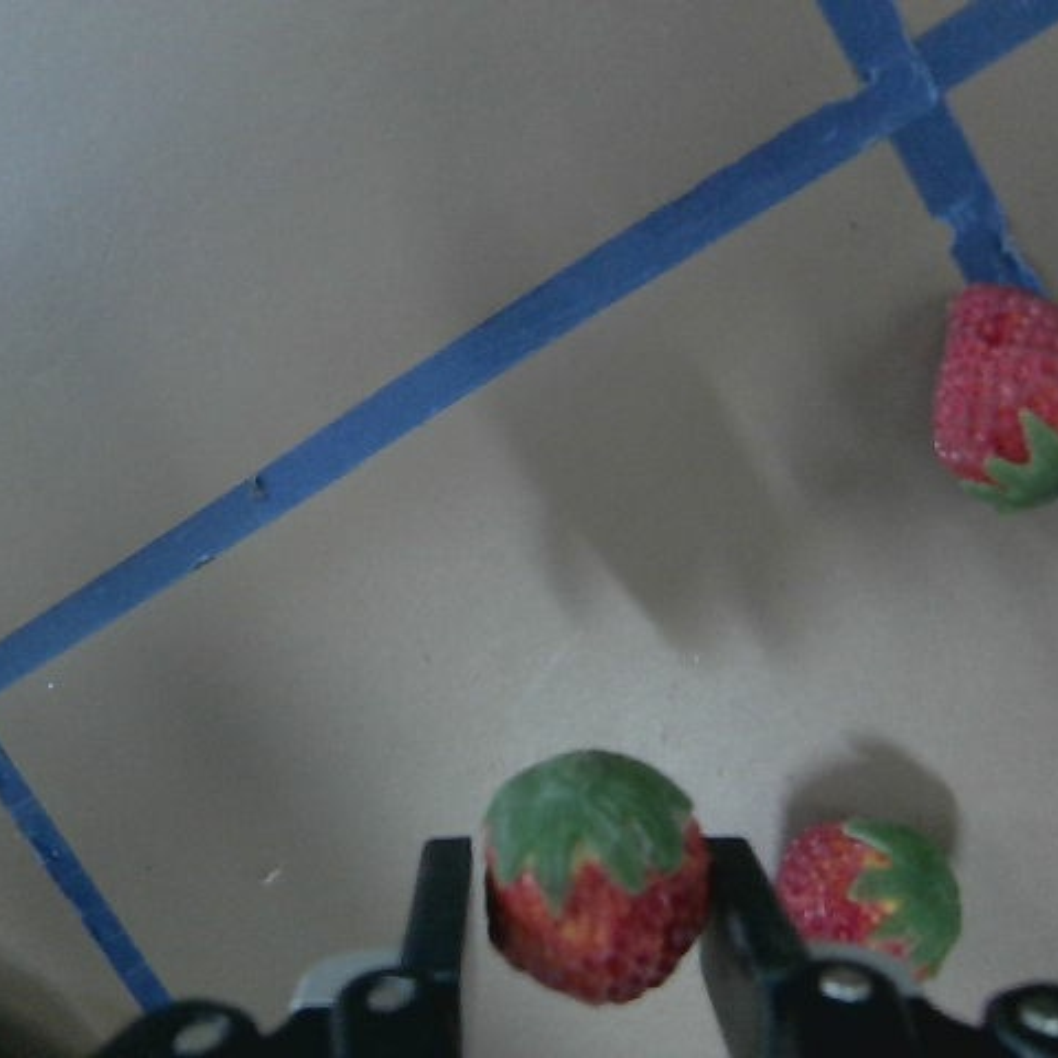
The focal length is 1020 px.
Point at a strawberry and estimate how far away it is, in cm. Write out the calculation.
Pixel: (594, 882)
Opposite edges: (596, 750), (596, 1003)
Apparent size = 1003 - 750 = 253 px
Real size ≈ 3.4 cm
Depth = focal length · real size / apparent size = 1020 · 3.4 / 253 = 13.7 cm
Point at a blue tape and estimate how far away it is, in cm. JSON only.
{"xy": [527, 333], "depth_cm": 18.9}
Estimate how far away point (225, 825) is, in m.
0.231
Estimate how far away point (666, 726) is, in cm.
20.1
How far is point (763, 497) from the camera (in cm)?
18.6
